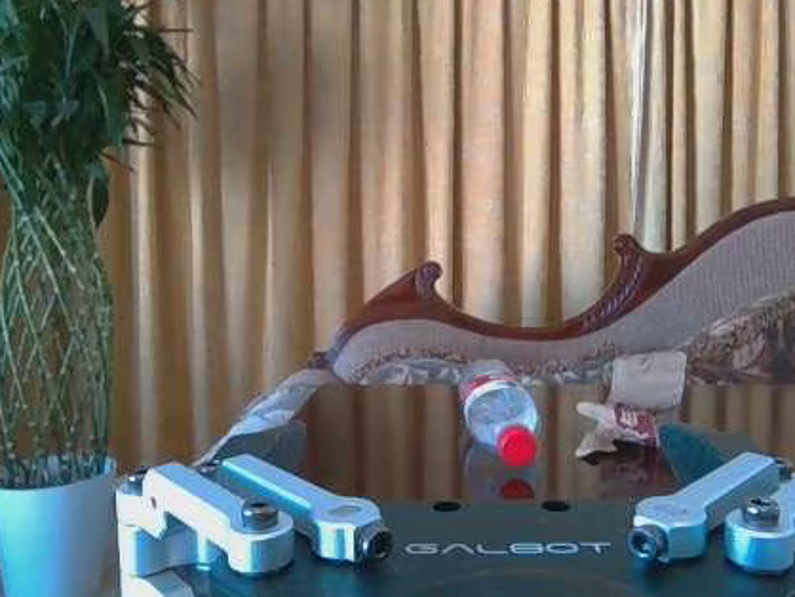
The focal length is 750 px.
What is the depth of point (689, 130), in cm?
267.1
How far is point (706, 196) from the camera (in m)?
2.677
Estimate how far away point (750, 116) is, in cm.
266.1
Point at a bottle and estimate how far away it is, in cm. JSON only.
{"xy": [501, 409], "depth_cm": 72.1}
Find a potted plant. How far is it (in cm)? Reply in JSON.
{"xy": [48, 63], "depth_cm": 187.1}
